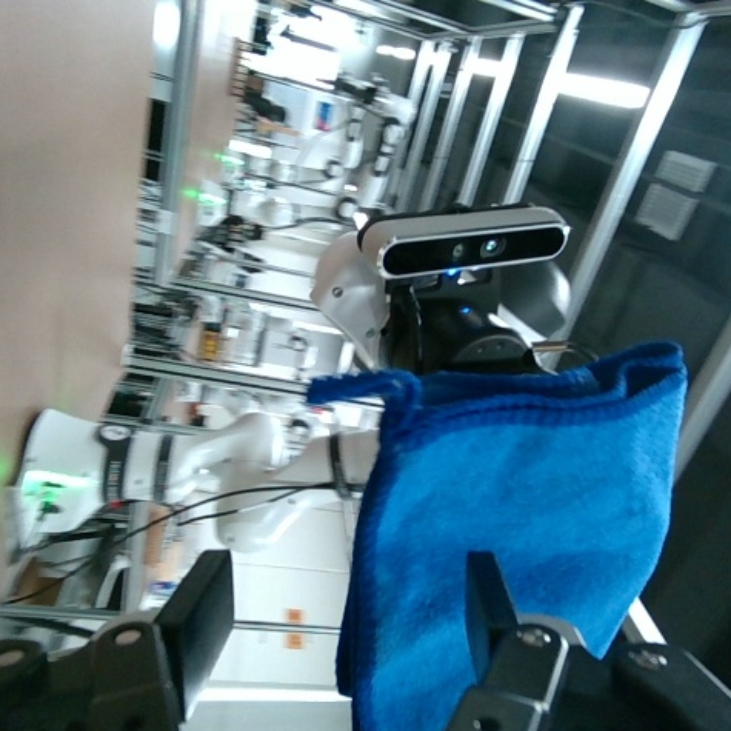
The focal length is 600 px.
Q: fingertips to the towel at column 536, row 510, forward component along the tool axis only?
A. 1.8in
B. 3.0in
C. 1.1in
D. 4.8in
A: C
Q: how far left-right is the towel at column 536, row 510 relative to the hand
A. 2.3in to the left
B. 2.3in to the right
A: B
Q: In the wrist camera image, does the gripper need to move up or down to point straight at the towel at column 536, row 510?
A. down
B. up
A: B
